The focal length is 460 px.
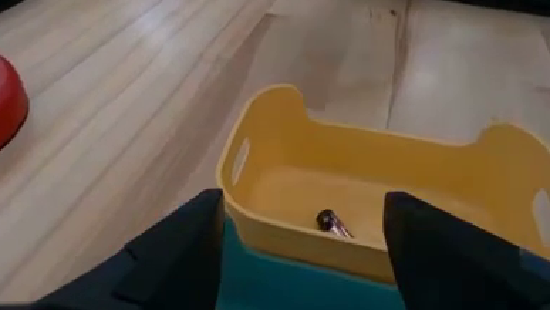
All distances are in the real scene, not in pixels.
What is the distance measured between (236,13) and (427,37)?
0.633 feet

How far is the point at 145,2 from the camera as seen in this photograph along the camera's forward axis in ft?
1.579

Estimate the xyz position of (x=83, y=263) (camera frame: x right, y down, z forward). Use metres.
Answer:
(-0.098, 0.055, 0.234)

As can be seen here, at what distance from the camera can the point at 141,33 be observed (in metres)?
0.427

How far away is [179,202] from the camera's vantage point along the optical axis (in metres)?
0.270

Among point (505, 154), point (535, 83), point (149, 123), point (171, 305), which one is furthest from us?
point (535, 83)

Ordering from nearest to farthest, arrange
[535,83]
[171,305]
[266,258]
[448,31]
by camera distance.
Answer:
[171,305] → [266,258] → [535,83] → [448,31]

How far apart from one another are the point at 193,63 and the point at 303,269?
0.810ft

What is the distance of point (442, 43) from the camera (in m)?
0.444

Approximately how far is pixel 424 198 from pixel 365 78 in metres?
0.142

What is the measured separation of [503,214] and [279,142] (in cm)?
12.9

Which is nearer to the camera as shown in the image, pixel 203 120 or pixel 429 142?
pixel 429 142

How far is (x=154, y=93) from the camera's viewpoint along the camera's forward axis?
353mm

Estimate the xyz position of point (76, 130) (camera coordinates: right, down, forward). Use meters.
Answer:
(-0.138, -0.017, 0.313)

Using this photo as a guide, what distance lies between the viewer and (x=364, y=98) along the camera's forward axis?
0.363 m

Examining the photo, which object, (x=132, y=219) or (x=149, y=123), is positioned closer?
(x=132, y=219)

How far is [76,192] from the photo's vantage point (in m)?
0.270

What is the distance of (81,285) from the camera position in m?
0.062

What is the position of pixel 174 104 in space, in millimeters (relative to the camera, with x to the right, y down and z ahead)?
(-76, -38, 343)

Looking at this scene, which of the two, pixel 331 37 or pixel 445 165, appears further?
pixel 331 37

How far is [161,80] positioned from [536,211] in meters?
0.273

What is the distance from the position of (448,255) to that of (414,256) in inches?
0.53

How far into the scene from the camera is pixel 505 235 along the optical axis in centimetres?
25.0
